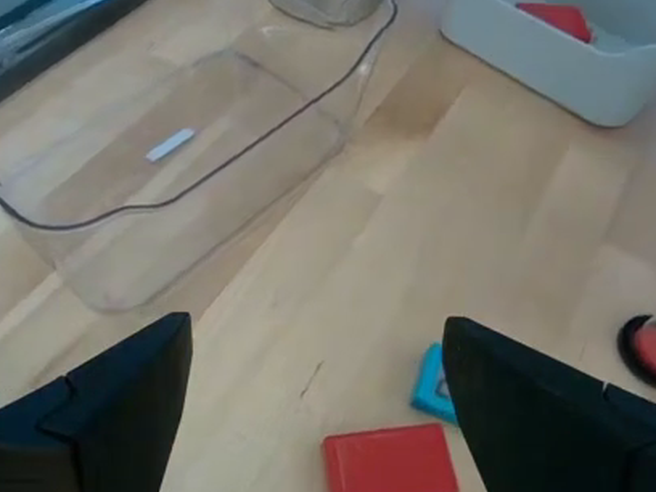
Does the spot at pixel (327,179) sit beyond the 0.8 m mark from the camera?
No.

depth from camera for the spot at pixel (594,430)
Somewhere near 0.068 m.

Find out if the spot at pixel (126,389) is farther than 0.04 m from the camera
Yes.

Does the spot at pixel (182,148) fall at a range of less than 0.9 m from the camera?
Yes.

